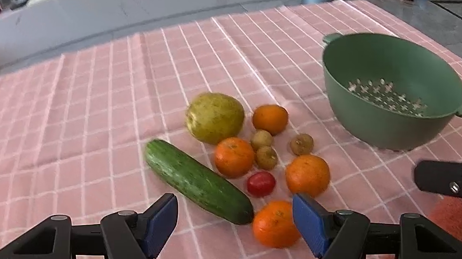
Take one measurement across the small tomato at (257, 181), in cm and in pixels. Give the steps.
Actual size: about 2.9 cm
Endpoints: (251, 174), (270, 194)
Size in the image = sqrt((270 - 251)^2 + (194 - 174)^2) = 28 px
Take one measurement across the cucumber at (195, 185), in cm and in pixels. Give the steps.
Actual size: about 3.6 cm
Endpoints: (187, 198), (208, 168)
Size in the image = sqrt((208 - 187)^2 + (198 - 168)^2) = 37 px
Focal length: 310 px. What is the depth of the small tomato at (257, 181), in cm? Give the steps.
Depth = focal length * actual size / size in the image = 310 * 2.9 / 28 = 32.1 cm
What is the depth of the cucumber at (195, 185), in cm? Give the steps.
Depth = focal length * actual size / size in the image = 310 * 3.6 / 37 = 30.2 cm
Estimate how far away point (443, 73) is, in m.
0.353
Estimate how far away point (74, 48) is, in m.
1.554
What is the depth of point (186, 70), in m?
0.503
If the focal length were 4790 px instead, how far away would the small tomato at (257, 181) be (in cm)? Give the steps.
Depth = focal length * actual size / size in the image = 4790 * 2.9 / 28 = 496.1 cm
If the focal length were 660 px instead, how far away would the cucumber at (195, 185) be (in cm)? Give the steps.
Depth = focal length * actual size / size in the image = 660 * 3.6 / 37 = 64.2 cm
